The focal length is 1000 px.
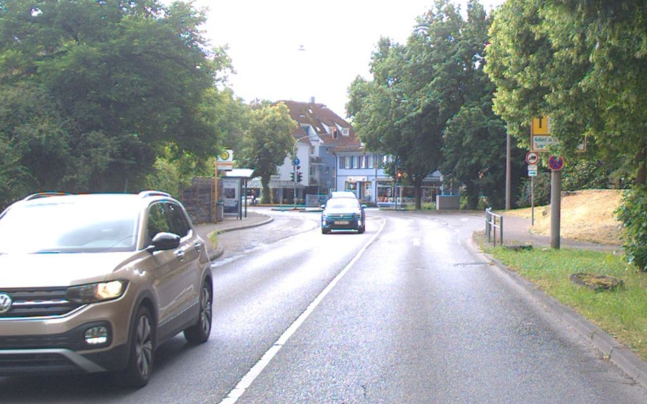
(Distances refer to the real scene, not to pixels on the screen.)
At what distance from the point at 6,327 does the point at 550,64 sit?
12.4 metres

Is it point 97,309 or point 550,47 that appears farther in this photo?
point 550,47

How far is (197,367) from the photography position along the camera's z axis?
9260mm

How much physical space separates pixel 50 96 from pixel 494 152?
53.8 metres

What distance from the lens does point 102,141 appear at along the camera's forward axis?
23.4 meters

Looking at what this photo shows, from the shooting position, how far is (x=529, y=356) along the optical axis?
9.51 metres

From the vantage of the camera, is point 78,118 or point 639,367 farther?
point 78,118

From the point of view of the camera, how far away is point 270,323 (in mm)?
12376

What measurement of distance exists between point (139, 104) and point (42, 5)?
3431mm

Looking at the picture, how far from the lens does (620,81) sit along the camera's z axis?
15295 millimetres

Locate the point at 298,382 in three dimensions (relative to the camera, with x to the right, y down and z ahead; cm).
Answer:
(-20, 144, 847)

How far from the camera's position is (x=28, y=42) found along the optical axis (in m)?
24.7

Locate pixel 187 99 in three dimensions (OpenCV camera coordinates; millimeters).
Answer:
(-3789, -2745, 28763)

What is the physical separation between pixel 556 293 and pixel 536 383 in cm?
632

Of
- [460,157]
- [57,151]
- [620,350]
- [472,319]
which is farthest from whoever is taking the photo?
[460,157]

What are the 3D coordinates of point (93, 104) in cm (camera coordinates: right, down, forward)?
(-542, -222, 2451)

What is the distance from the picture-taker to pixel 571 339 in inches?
416

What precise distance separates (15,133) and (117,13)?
13.2 feet

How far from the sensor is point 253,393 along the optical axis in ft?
25.9

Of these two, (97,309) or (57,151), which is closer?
(97,309)

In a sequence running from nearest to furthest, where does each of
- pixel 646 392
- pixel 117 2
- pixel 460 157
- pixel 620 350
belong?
pixel 646 392 < pixel 620 350 < pixel 117 2 < pixel 460 157

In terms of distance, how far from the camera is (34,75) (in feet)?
89.3

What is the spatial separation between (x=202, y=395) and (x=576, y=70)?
11986mm
